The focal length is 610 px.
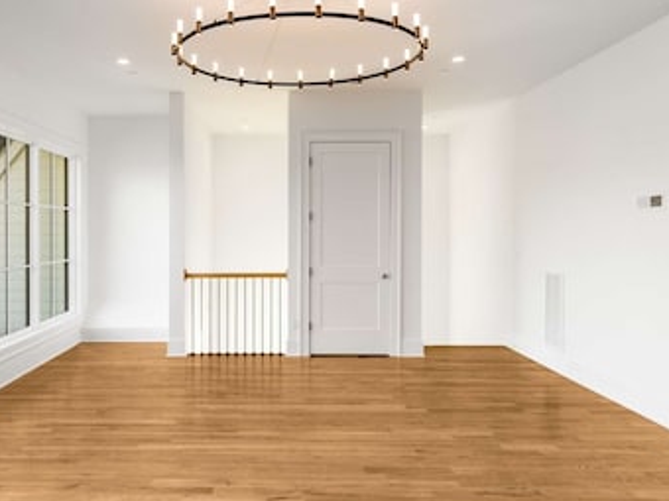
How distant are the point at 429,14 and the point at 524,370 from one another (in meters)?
3.57

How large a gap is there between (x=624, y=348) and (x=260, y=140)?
5783 mm

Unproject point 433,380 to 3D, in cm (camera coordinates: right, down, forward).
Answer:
(87, 118, 574)

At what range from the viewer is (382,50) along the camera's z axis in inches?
202

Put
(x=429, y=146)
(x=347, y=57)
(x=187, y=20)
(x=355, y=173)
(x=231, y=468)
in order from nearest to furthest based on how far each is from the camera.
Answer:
(x=231, y=468)
(x=187, y=20)
(x=347, y=57)
(x=355, y=173)
(x=429, y=146)

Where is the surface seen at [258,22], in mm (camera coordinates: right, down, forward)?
(-548, -1611, 4293)

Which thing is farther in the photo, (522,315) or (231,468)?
(522,315)

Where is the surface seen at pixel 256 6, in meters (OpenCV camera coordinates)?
(-0.52, -1.59, 3.96)

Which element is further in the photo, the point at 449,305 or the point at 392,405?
the point at 449,305

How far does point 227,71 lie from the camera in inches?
225

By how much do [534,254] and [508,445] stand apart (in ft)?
10.2

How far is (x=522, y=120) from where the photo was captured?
7.05 metres

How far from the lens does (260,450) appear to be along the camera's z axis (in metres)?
3.78

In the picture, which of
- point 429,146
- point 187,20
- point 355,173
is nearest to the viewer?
point 187,20

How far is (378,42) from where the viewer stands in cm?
490

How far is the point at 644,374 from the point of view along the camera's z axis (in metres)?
4.85

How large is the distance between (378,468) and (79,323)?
4966 mm

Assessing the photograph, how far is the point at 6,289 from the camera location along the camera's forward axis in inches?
212

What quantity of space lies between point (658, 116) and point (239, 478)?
382 centimetres

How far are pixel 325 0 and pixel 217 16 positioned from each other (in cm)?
78

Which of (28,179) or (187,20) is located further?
(28,179)

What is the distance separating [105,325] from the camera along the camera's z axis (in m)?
7.41

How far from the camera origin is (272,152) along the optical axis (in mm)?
9170
